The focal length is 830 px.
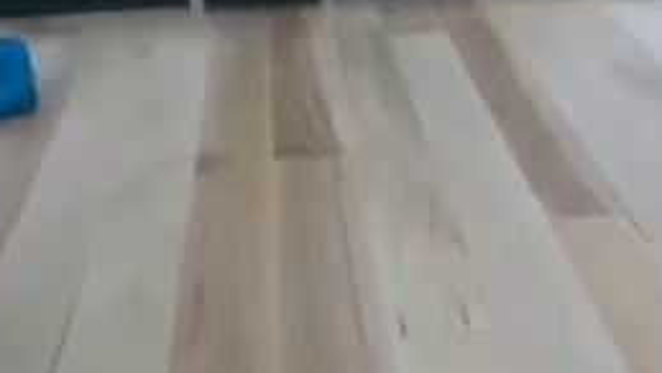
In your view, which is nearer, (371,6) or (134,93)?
(134,93)

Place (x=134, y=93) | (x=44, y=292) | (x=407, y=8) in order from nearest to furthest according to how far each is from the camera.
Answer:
(x=44, y=292) → (x=134, y=93) → (x=407, y=8)

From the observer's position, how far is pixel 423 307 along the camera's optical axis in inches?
13.66

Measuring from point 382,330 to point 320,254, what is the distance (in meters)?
0.064

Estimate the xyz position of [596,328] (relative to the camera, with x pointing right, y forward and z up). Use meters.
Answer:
(0.109, 0.329, -0.058)

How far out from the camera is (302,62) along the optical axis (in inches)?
23.52

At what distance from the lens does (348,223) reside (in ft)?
1.338

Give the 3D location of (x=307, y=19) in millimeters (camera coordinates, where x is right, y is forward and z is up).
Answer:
(-17, 679, 131)

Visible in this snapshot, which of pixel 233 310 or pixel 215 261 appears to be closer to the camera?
pixel 233 310

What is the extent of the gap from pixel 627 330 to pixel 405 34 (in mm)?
363

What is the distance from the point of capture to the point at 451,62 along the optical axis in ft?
1.919

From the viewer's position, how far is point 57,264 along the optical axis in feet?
1.279

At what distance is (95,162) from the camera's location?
0.479 metres

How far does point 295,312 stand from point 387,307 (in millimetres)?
39

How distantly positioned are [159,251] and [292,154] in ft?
0.366

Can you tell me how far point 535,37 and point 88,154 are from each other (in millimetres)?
334

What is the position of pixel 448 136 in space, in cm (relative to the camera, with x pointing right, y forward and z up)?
(6.9, 48.7, 2.8)

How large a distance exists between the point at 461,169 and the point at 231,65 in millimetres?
219

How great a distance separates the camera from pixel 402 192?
433 mm

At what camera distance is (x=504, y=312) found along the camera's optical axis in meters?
0.340

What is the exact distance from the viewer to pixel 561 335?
32.5 centimetres

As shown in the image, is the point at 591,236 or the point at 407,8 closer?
the point at 591,236

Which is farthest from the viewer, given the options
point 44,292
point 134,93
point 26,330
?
point 134,93
